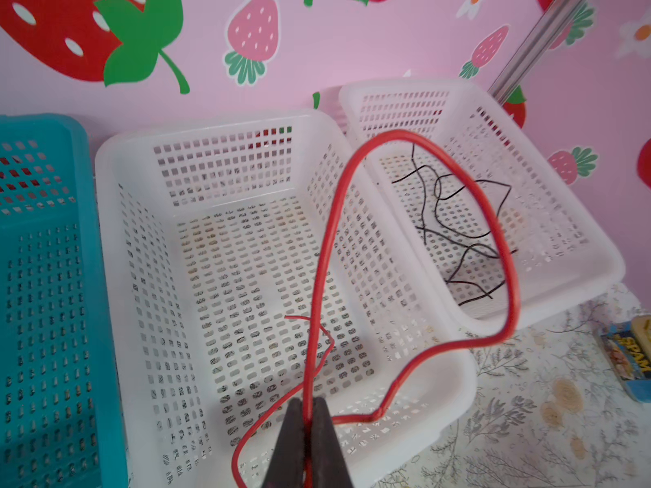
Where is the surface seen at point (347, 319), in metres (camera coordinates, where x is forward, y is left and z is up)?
(0.338, -0.026, -0.088)

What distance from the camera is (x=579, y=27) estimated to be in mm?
520

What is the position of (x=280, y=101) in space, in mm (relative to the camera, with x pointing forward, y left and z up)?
(424, 71, 204)

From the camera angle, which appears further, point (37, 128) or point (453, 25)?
point (453, 25)

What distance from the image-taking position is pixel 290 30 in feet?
1.165

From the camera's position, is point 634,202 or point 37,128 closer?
point 37,128

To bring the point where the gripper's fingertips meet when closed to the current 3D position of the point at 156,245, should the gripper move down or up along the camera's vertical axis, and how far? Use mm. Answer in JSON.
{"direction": "up", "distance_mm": 54}

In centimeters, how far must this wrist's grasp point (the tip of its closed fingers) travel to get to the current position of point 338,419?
14.3

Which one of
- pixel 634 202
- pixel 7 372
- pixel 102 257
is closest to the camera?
pixel 102 257

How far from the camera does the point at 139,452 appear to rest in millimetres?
162

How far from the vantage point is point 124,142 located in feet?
0.883

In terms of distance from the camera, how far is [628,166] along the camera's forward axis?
0.503 meters

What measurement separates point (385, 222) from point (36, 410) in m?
0.375

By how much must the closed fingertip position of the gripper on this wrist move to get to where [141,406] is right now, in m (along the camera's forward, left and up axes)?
(0.084, 0.119, -0.049)

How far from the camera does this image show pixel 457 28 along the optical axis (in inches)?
18.74

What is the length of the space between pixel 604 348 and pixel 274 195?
1.682ft

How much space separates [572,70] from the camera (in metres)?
0.540

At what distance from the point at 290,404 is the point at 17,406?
1.072 ft

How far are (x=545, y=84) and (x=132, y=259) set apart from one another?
760mm

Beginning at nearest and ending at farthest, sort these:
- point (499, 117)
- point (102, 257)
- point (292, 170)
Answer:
point (102, 257) < point (292, 170) < point (499, 117)

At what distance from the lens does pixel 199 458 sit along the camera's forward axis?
0.712ft

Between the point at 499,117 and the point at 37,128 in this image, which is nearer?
the point at 37,128

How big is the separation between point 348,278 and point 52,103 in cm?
38.9

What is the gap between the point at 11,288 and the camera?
27.2 cm

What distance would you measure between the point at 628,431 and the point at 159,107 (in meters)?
0.717

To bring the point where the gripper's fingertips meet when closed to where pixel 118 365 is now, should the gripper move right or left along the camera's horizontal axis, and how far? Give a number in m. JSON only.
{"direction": "left", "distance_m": 0.139}

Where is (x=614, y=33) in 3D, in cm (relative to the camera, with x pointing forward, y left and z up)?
(48.6, -46.1, 31.5)
